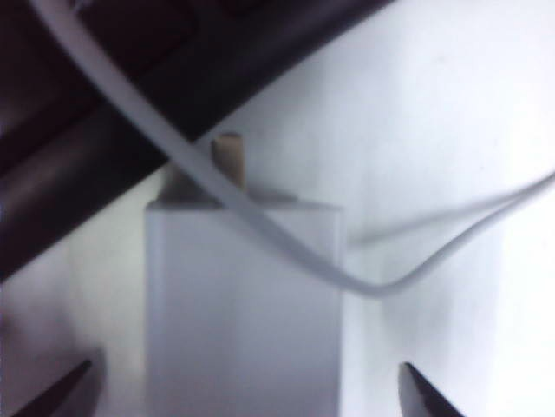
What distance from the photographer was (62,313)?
0.331 feet

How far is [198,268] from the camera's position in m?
0.077

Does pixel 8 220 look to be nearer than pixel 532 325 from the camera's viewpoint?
Yes

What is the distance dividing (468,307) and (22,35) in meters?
0.145

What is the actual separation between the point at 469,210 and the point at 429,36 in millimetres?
58

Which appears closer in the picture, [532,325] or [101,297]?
[101,297]

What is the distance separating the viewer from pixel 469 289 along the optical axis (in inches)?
5.37

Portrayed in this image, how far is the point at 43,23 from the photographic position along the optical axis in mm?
71

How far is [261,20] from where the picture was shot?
8.2 cm

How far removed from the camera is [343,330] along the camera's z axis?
12.5 cm

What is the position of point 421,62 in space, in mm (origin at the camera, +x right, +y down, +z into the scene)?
(42, -45, 122)

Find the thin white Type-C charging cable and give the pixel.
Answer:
[259,230]

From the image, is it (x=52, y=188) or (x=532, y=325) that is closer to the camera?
(x=52, y=188)

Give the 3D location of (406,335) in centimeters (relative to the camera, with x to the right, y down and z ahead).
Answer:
(4.1, 4.2, 13.2)

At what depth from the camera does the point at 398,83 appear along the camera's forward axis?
12.1cm

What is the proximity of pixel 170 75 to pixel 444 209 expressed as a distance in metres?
0.095

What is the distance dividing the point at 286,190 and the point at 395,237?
0.131 ft

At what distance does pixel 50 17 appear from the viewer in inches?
2.81
